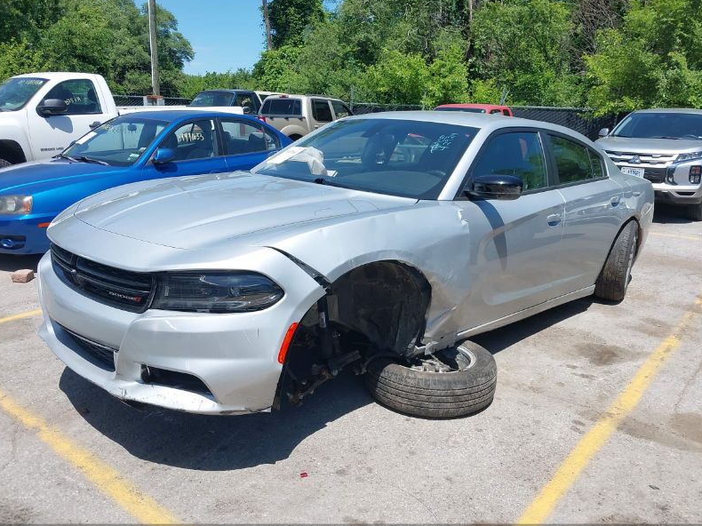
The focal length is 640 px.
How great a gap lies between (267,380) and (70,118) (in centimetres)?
756

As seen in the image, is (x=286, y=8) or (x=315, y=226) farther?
(x=286, y=8)

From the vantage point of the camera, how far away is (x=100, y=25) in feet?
111

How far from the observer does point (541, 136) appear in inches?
187

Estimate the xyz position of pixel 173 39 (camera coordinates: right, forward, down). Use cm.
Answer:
(-1550, 5578, -1954)

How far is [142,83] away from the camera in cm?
4848

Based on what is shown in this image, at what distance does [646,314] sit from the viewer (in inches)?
227

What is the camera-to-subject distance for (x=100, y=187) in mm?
6495

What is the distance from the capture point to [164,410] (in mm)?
3490

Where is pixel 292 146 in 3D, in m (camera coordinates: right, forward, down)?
(-0.44, 4.83, -0.88)

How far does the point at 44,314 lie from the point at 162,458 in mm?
1089

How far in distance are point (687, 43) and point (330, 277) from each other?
15.9 m

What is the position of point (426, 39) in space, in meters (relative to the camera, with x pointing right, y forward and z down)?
(3.46, 29.04, -10.19)

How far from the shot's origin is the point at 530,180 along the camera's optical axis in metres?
4.55

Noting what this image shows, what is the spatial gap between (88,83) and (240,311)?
26.4 feet

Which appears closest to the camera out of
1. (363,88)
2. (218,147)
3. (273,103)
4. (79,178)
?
(79,178)

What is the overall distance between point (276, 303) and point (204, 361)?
40 cm

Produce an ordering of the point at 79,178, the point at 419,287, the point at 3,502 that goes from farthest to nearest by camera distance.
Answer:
the point at 79,178, the point at 419,287, the point at 3,502

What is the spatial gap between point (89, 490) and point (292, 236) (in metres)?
1.48

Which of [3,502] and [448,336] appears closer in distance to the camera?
[3,502]

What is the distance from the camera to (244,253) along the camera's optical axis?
9.48 ft

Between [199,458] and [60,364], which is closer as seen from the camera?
[199,458]

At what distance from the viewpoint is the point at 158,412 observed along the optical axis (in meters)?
3.65
